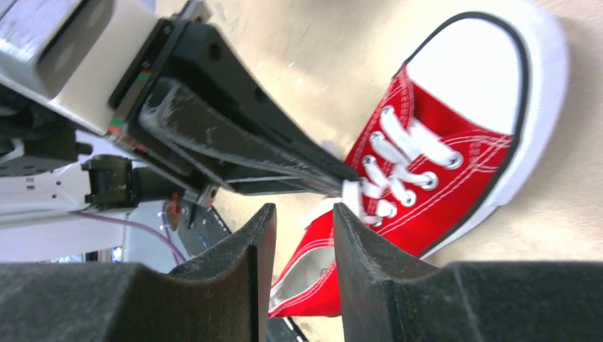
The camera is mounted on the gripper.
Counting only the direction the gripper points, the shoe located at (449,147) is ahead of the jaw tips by 2.6 cm.
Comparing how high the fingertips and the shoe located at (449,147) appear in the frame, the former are lower.
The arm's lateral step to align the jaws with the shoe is 7.3 cm to the right.
